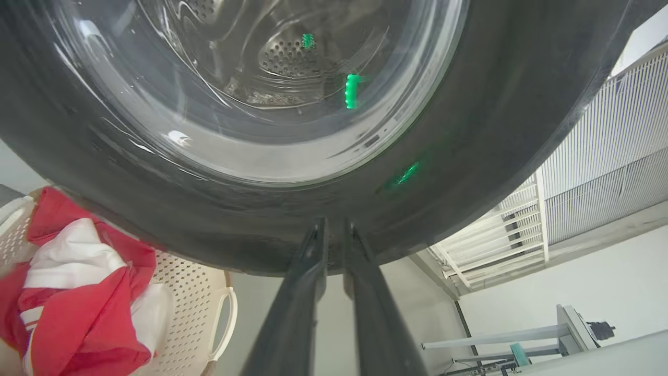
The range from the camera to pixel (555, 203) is 1.70m.
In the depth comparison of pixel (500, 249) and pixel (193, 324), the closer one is pixel (193, 324).
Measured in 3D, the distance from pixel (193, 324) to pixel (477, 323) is 2.12m.
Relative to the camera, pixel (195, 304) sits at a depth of 0.48m.
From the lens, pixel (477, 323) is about 1.91m away.
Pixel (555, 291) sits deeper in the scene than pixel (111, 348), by 1.49m.
